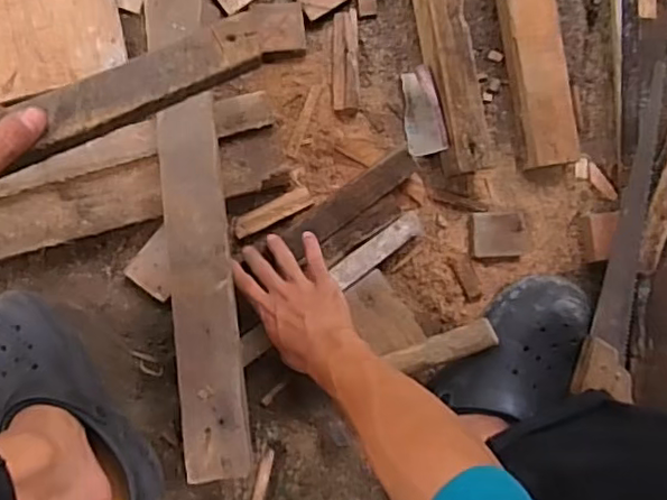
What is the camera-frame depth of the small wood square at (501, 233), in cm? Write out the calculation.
Edge pixels: (469, 236), (527, 237)
Real size across the line of sight ≈ 6.6 cm
Size in pixels = √((527 - 469)² + (237 - 236)²) = 58 px
Focal length ≈ 670 px
Distance = focal length × real size / size in pixels = 670 × 6.6 / 58 = 76.2 cm
